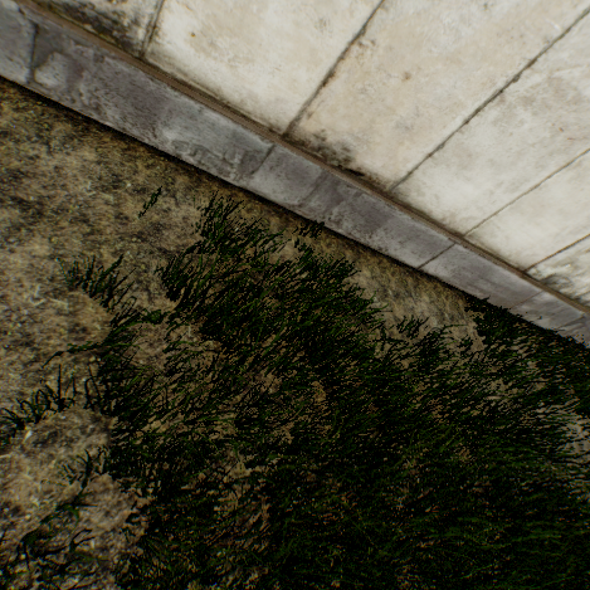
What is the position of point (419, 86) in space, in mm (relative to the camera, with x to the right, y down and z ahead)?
(1001, -1675, 3014)

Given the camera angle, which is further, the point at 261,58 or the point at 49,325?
the point at 261,58

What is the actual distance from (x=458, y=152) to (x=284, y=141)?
1.61 m

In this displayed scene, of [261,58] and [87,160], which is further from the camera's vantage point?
[87,160]

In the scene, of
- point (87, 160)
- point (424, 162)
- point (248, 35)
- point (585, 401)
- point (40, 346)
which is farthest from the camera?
point (585, 401)

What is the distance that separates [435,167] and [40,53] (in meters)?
3.33

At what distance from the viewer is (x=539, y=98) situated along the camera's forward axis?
120 inches

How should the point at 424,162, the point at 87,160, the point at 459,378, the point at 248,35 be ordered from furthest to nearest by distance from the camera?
the point at 459,378 → the point at 424,162 → the point at 87,160 → the point at 248,35

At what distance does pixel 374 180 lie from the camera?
3849 mm

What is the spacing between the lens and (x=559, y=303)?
18.5 feet

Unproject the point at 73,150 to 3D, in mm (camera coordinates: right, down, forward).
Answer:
(-1780, -1191, 3298)

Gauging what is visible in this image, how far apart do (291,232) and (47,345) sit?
96.3 inches

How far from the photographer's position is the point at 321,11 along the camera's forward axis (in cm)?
260

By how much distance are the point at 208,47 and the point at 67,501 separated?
9.82ft

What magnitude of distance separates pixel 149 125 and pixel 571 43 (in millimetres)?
3363

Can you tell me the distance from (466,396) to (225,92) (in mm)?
3714

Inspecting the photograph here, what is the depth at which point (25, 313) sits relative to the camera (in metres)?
2.61

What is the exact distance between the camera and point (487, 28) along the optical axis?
263 cm

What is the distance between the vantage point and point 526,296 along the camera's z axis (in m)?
5.48

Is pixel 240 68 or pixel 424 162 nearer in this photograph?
pixel 240 68

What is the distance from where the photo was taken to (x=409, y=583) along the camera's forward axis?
3184mm

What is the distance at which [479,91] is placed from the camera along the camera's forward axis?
9.93 feet

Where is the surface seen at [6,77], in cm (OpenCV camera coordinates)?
(-217, -166, 307)
